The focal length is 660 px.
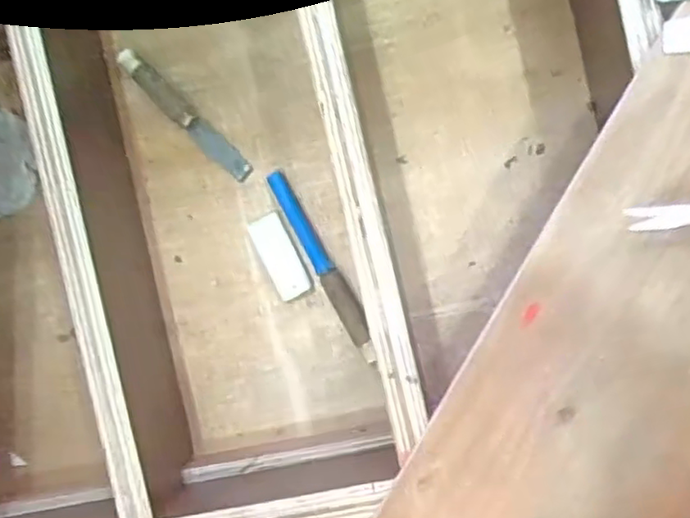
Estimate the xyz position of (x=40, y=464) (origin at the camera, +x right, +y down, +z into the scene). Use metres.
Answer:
(-0.385, 0.260, 0.832)

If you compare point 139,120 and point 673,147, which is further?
point 139,120

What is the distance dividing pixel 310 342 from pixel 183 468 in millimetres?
206

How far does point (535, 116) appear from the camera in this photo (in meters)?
0.756

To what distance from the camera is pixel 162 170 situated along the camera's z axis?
0.781 meters

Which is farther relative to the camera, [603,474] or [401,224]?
[401,224]

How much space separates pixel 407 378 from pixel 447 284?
17.3cm

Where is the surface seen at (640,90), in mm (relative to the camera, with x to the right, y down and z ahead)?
(269, -153, 599)

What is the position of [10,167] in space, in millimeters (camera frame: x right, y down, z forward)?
(-398, -109, 781)

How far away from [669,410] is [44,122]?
0.647m

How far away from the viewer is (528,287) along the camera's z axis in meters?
0.607

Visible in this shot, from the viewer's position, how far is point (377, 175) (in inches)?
30.40

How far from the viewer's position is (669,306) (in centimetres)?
60.4

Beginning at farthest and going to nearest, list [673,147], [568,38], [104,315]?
[568,38], [104,315], [673,147]

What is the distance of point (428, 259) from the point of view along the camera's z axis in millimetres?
780

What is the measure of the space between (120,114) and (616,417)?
0.627 m

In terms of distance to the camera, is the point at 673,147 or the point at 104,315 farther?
the point at 104,315

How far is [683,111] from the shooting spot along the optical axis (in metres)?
0.593

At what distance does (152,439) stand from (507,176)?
49.5 cm

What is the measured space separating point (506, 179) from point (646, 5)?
0.232 meters

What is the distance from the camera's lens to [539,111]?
2.472 feet

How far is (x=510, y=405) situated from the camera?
24.63 inches

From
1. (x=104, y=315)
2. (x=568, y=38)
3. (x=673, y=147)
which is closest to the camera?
(x=673, y=147)
